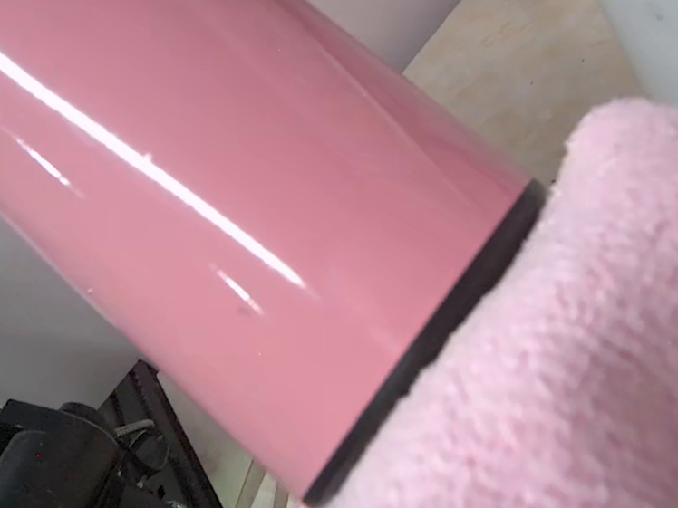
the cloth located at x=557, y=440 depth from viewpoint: 5cm
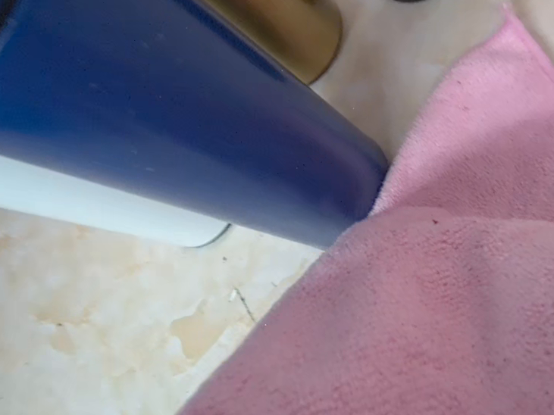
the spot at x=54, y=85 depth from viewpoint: 13cm
